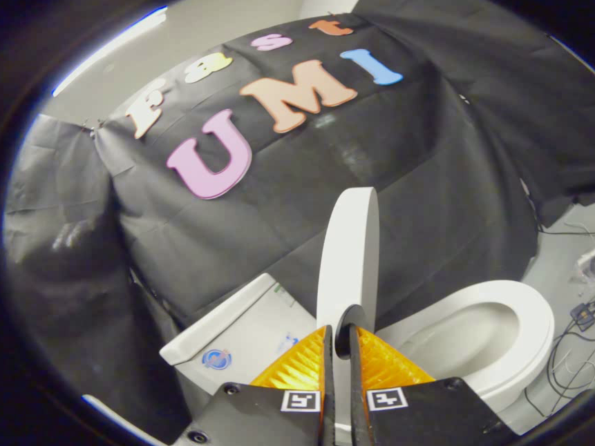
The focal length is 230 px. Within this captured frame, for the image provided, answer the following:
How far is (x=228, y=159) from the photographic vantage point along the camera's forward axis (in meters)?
0.721

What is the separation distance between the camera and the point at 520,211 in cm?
61.2

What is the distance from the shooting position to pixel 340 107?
2.211ft

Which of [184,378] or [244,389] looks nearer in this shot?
[244,389]

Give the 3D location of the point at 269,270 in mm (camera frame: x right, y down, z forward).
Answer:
(-92, 170, 694)

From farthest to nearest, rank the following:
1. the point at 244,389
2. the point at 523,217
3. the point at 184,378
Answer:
1. the point at 523,217
2. the point at 184,378
3. the point at 244,389

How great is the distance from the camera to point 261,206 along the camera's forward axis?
2.342ft

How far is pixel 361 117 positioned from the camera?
0.672 meters

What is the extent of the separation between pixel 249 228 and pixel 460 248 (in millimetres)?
723

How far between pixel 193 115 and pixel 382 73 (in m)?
0.747

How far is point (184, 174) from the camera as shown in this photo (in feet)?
2.439

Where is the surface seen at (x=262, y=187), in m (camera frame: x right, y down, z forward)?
(-0.115, -0.130, 0.712)

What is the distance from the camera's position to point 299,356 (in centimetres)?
9.7

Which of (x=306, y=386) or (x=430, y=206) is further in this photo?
(x=430, y=206)

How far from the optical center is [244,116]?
691 millimetres

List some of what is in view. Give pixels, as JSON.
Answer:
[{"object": "white plastic oval toilet lid", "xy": [348, 253]}, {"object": "white boxy ceramic cistern", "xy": [238, 332]}, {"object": "pale floor", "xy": [560, 259]}]

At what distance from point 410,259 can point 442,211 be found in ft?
0.728

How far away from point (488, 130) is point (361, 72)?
614 millimetres
